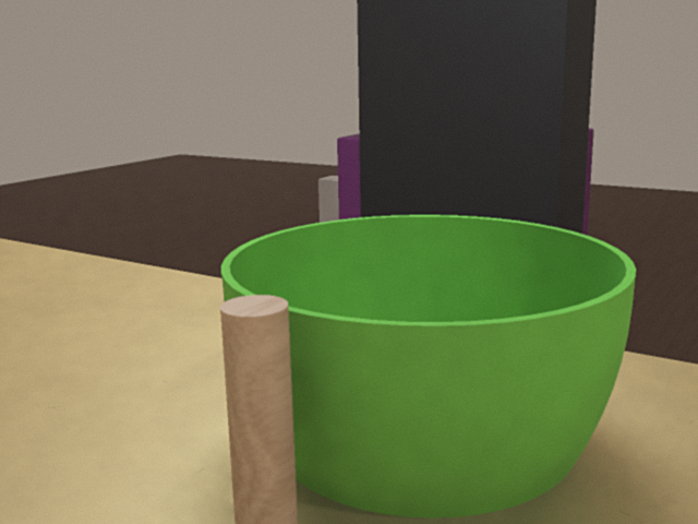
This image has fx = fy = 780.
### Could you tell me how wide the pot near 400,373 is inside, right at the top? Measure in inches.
5.6 inches.

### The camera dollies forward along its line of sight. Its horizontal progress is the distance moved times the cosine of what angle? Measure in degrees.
15°.

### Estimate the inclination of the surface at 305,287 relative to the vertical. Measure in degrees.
7°.

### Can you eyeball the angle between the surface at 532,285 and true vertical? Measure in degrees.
7°.

